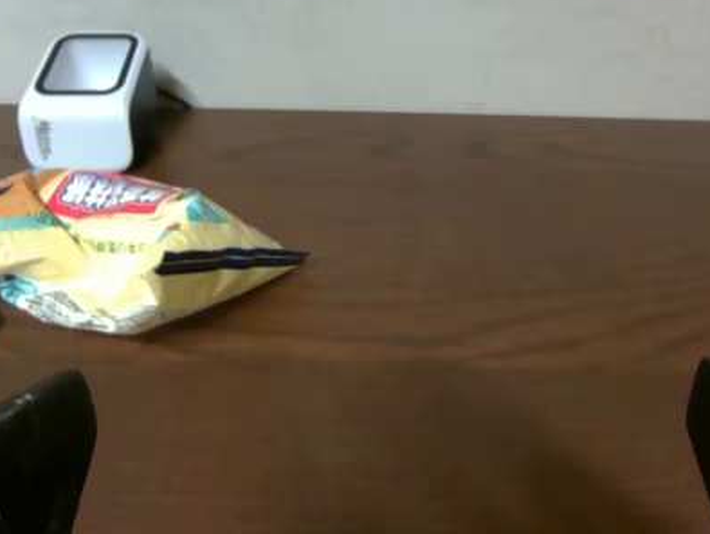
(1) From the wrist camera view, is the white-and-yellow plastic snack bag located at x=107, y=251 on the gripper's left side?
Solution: yes
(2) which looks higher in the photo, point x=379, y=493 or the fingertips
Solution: In the photo, the fingertips appear higher than point x=379, y=493.
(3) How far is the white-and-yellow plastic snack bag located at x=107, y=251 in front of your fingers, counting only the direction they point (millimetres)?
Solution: I'd say 214 millimetres.
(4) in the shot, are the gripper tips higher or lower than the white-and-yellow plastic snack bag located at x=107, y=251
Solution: In the shot, the gripper tips appear lower than the white-and-yellow plastic snack bag located at x=107, y=251.
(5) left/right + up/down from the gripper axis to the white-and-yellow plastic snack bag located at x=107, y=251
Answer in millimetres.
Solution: It's 155 millimetres left and 87 millimetres down.
